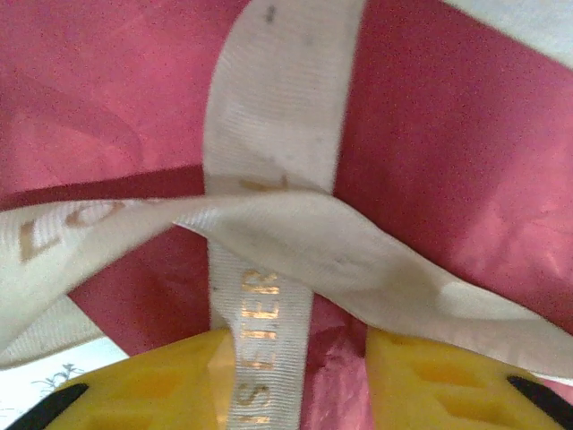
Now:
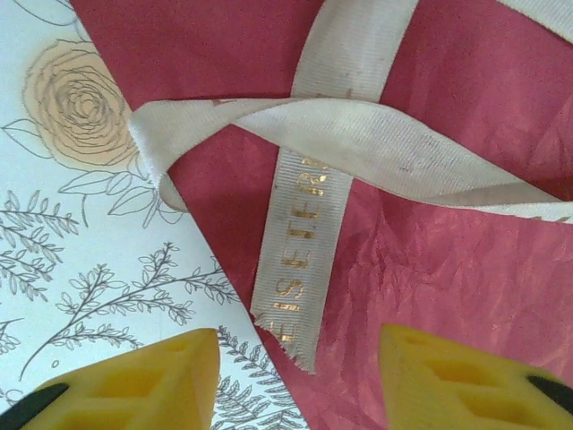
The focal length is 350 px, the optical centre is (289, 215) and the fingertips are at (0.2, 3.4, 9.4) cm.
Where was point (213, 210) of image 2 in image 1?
[132, 324]
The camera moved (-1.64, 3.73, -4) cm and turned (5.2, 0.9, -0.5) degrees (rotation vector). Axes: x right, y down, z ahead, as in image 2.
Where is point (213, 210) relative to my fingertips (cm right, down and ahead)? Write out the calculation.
Same point in image 1: (132, 324)
Lens distortion: small
With the camera's turn undone = (132, 324) rotated by (-5.2, -0.9, 0.5) degrees = (119, 359)
Disparity in y = 359 - 210 = 149 px
Pixels from centre = 359 - 215 = 144 px
Depth = (focal length × move down - pixels from centre × move ahead) / disparity = (350 × 3.73 - 144 × (-4)) / 149 = (1305.5 - (-576)) / 149 = 1881.5 / 149 = 12.6 cm
Right of the camera = (x - centre x) × depth / focal length = (213 - 289) × 12.6 / 350 = -2.7 cm
Down from the camera = (y - centre y) × depth / focal length = (210 - 215) × 12.6 / 350 = -0.2 cm
From the fingertips = (right, down, depth) - fingertips = (-2.7, -0.2, 12.6) - (0.2, 3.4, 9.4) = (-2.9, -3.6, 3.2) cm
Is that point where the fingertips would close? no
